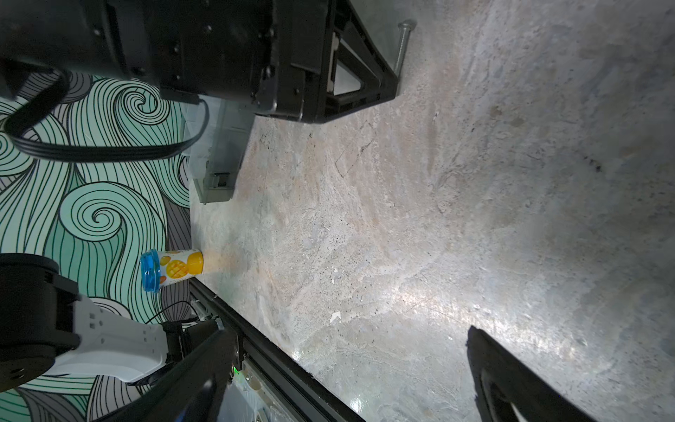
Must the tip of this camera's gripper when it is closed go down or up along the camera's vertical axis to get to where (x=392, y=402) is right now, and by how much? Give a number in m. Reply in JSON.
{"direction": "down", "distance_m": 0.105}

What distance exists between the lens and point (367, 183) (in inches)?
8.33

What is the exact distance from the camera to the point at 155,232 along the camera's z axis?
68.5 cm

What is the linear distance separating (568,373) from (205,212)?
2.140 feet

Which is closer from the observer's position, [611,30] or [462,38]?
[611,30]

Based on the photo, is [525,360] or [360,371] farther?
[360,371]

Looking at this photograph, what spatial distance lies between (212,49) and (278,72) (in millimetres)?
35

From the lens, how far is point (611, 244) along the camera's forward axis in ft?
0.36

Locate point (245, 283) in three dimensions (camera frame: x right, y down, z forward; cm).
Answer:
(-17.4, 12.4, 42.3)

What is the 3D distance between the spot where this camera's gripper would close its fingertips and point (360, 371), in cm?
16.6

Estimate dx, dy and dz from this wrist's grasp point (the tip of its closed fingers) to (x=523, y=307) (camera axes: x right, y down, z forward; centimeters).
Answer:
(10.3, 0.2, 4.1)

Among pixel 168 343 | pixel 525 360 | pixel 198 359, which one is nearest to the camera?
pixel 198 359

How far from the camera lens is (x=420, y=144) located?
175mm

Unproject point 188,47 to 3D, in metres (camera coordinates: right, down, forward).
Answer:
(-0.072, -0.070, 0.109)

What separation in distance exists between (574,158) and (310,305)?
261mm

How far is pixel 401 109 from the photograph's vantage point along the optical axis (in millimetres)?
185

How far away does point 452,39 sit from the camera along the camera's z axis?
15.6 cm

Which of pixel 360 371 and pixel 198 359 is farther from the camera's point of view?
pixel 360 371

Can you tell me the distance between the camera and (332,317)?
25.6 centimetres

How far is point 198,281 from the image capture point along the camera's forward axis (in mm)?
662

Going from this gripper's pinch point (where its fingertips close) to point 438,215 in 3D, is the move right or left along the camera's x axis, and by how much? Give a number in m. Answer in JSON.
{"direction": "right", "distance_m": 0.067}

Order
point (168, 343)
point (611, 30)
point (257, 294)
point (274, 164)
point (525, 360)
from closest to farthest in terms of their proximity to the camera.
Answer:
point (611, 30)
point (525, 360)
point (274, 164)
point (257, 294)
point (168, 343)

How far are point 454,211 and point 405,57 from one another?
114 mm

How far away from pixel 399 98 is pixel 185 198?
0.76 meters

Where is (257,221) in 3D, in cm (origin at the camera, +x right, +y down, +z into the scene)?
(-13.5, 1.8, 37.6)

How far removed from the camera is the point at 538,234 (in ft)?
0.42

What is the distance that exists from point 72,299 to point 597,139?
1.668 feet
